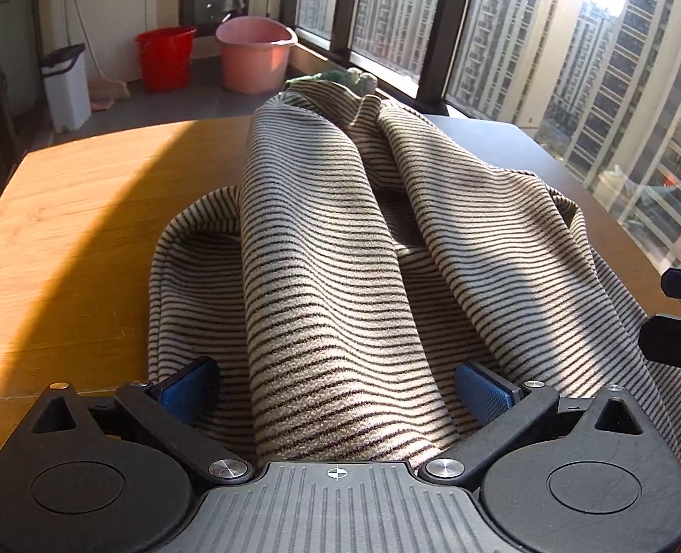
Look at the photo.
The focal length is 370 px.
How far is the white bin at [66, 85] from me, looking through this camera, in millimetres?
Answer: Along the camera's viewing axis, the white bin at [66, 85] is 1144 mm out.
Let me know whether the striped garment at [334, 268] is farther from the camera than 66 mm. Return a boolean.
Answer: True
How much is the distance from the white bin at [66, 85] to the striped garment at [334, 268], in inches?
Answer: A straight line from the white bin at [66, 85] to the striped garment at [334, 268] would be 71.4 in long.
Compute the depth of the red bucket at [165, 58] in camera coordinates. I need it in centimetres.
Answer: The depth of the red bucket at [165, 58] is 152.0 cm.
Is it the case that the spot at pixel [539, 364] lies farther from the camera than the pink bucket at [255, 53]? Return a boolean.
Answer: False
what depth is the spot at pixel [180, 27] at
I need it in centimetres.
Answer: In this image, the depth of the spot at pixel [180, 27] is roughly 161.8 cm.
